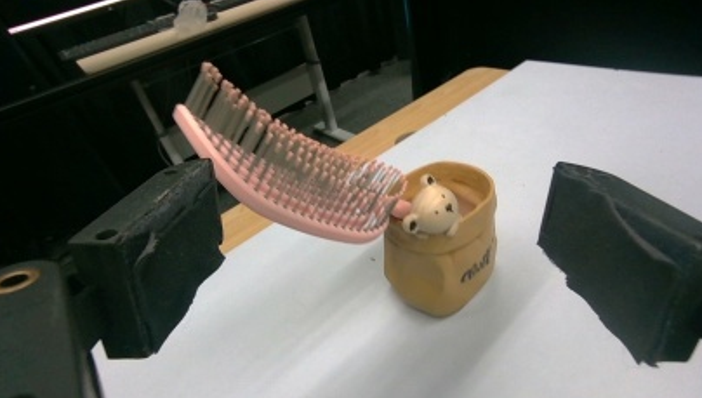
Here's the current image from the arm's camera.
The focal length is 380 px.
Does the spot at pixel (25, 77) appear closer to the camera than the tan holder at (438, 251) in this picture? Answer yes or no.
No

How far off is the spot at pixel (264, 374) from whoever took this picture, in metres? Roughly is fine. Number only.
0.26

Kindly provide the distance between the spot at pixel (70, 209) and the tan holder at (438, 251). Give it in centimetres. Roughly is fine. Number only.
164

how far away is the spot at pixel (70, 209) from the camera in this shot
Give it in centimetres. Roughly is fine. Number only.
143

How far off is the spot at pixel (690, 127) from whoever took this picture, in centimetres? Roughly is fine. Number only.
37

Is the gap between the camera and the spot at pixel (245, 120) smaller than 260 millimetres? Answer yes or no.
Yes

